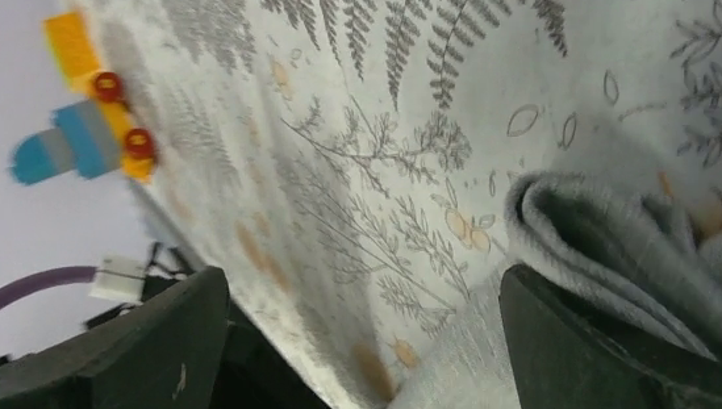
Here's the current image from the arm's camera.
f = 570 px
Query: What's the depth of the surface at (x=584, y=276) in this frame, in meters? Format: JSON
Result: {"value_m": 0.121}
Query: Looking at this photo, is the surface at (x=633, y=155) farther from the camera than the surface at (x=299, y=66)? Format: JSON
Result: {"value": false}
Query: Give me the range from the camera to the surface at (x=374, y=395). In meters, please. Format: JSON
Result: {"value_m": 0.316}
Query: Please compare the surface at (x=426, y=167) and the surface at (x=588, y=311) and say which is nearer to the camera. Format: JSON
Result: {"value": "surface at (x=588, y=311)"}
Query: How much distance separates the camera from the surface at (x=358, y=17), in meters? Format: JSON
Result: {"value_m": 0.172}
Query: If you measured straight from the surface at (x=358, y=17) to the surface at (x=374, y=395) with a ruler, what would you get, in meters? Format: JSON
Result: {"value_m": 0.218}
